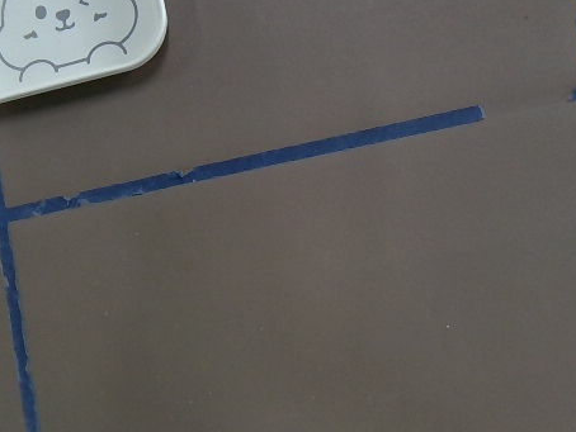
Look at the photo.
Give me the range from the camera to the point at (x=127, y=110).
(1) 18.5 cm
(2) 81.9 cm
(3) 8.8 cm
(4) 38.9 cm
(4)
What's the camera depth reading for the point at (x=50, y=198)?
(1) 39.3 cm
(2) 23.4 cm
(1)
Estimate depth: the point at (x=95, y=60).
(1) 38.9 cm
(2) 7.1 cm
(3) 12.5 cm
(4) 22.1 cm
(1)
Is the gap between the camera and the point at (x=560, y=330) smaller than 18 cm?
(1) Yes
(2) No
(2)
